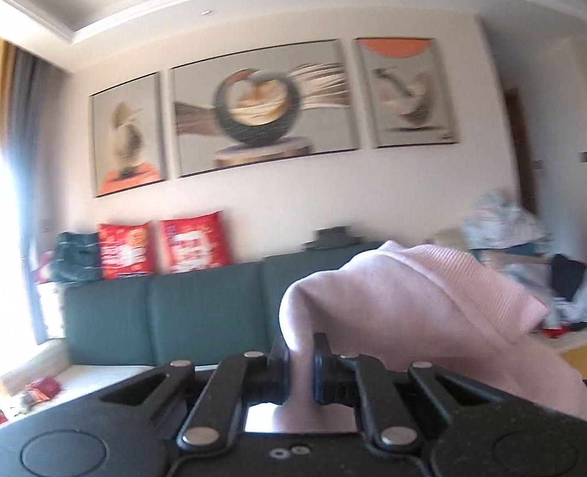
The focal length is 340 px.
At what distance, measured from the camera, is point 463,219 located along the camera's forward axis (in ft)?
5.388

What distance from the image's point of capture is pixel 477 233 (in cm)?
148.4

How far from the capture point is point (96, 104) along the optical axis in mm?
1720

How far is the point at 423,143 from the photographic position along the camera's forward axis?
165.3 cm

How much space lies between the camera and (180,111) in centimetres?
170.8

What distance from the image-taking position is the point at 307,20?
5.390 feet

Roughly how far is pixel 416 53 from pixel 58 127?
7.416 feet

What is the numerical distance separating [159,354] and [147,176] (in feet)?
3.158

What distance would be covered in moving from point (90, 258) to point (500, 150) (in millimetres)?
2451

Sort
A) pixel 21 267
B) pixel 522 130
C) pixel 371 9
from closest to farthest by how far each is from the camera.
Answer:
1. pixel 21 267
2. pixel 371 9
3. pixel 522 130

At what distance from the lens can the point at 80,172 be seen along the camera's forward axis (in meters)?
1.743

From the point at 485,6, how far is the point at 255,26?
144.1cm

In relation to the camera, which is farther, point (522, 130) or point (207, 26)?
point (522, 130)

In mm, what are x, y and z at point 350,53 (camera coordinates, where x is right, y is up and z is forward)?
(309, 1037, 1646)

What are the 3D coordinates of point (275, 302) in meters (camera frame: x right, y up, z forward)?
(-0.083, -0.297, 1.541)

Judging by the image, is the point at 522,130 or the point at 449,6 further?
the point at 522,130

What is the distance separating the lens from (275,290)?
1.554 meters

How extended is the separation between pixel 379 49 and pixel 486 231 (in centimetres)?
114.4

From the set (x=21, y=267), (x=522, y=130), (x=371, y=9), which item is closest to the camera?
(x=21, y=267)

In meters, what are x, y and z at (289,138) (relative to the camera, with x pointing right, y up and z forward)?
(-0.023, 0.520, 1.688)

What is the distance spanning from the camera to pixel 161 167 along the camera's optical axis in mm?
1727

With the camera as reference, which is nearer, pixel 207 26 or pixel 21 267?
pixel 21 267

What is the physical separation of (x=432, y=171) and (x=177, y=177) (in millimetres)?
1358
